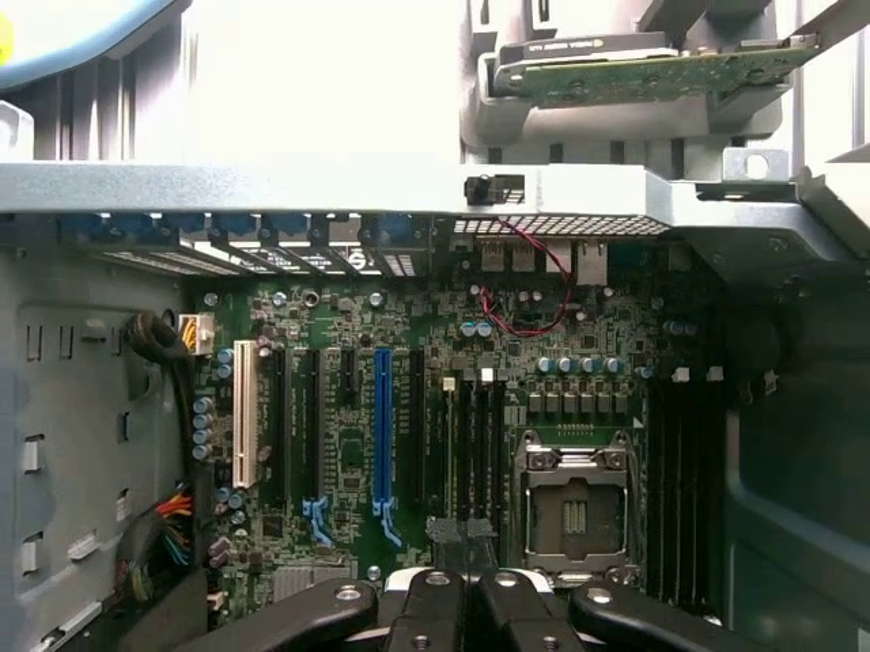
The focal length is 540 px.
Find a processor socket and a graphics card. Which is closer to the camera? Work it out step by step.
Processor socket: pixel (571, 511), depth ≈ 32.1 cm
Graphics card: pixel (653, 74), depth ≈ 27.9 cm
Compare the depths: 27.9 < 32.1
Closer: graphics card
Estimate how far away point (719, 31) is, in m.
0.340
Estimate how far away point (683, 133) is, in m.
0.344
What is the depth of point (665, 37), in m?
0.265
